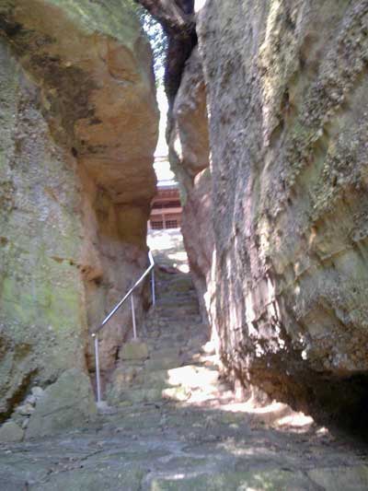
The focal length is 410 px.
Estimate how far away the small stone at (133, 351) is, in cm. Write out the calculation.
Opposite edges: (119, 350), (148, 350)
Physical size ≈ 40.1 cm
Apparent size = 148 - 119 = 29 px
Distance from the camera = focal length · physical size / apparent size = 410 · 40.1 / 29 = 566.9 cm
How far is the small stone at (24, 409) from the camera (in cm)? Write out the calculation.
Opposite edges: (16, 409), (34, 409)
Physical size ≈ 15.2 cm
Apparent size = 34 - 16 = 18 px
Distance from the camera = focal length · physical size / apparent size = 410 · 15.2 / 18 = 346.2 cm
